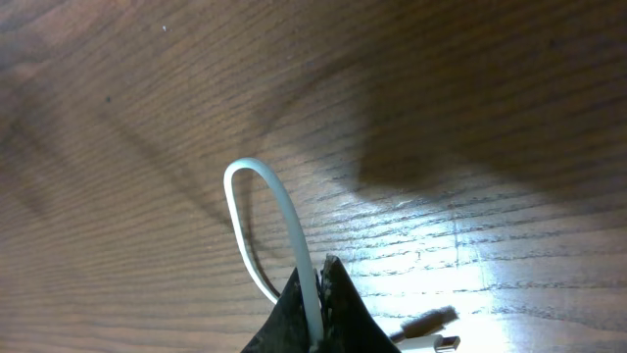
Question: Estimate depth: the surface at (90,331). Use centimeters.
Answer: 22

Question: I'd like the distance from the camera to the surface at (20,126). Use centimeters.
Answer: 19

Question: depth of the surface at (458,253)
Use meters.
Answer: 0.12

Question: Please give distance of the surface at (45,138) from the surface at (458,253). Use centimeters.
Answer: 23

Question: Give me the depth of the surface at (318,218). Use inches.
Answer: 5

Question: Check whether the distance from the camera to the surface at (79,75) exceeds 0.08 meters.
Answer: yes

